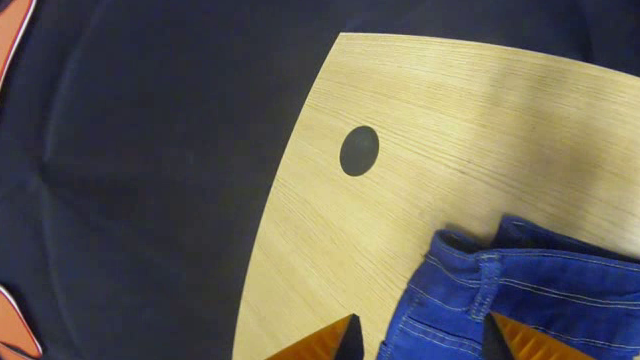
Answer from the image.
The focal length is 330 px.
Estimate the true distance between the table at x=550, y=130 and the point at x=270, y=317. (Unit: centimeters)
Approximately 42.6 centimeters.
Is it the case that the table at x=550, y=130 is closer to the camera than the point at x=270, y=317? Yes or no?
Yes
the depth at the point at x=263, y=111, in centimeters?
Looks like 39.8 centimeters.
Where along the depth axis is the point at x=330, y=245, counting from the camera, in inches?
It's 13.3 inches away.
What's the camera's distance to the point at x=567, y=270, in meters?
Its depth is about 0.136 meters.
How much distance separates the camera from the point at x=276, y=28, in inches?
Estimated at 13.9 inches.
